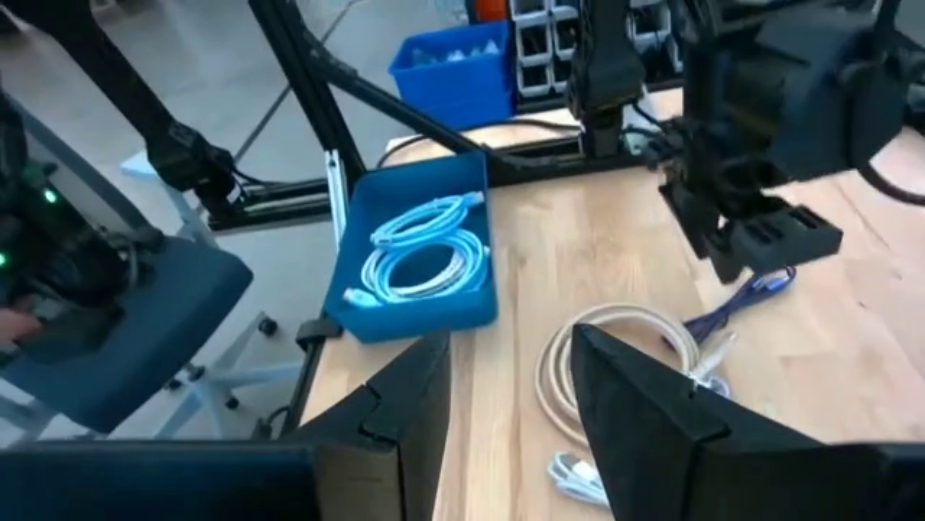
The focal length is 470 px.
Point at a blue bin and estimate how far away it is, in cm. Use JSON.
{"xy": [435, 84], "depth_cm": 224.0}
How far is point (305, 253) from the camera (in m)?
2.07
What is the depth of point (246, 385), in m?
1.50
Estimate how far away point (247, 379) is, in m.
1.50
